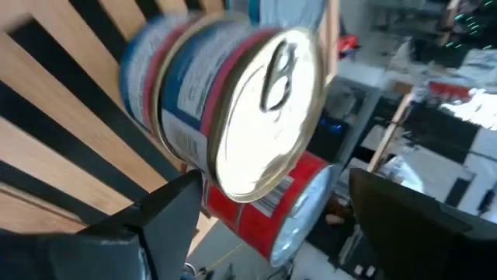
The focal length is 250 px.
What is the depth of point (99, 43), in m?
0.126
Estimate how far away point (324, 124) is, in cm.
264.3
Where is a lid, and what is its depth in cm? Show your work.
Pixel: (275, 104)
Edge pixels: (238, 201), (302, 29)
Size in the image = √((302 − 238)² + (201 − 29)²) = 184 px
True size ≈ 8.7 cm
Depth = focal length × true size ÷ size in the image = 250 × 8.7 ÷ 184 = 11.8 cm
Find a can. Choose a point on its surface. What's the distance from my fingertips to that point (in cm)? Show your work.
Where the fingertips would meet: at (271, 182), depth ≈ 10.9 cm
Can: at (235, 112), depth ≈ 9.9 cm
Ahead = object depth − fingertip depth = 9.9 − 10.9 = -1.0 cm
Right of the fingertips ≈ -1.5 cm
Down from the fingertips ≈ -2.9 cm
Straight-line distance = √(ahead² + right² + down²) = √((-1.0)² + (-1.5)² + (-2.9)²) = 3.4 cm
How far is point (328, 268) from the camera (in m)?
3.021
